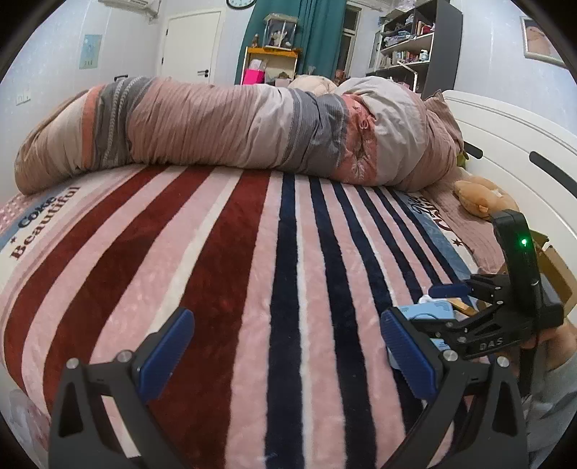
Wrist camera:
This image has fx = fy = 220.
Operator: depth of point <250, 212> relative to point <144, 323>, how much more
In centimeters, please. Format: JSON
Robot: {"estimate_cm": 21.5}
Operator: What's the depth to point <327, 405> (centimeters)? Format: JSON
Robot: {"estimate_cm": 16.4}
Operator: How much farther than point <410, 220> is point <373, 66> from the camera (centimeters)? Format: JSON
Robot: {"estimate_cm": 138.1}
Operator: Need the closer of point <415, 132> and point <327, 242> to the camera. Format: JSON
Robot: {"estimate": "point <327, 242>"}
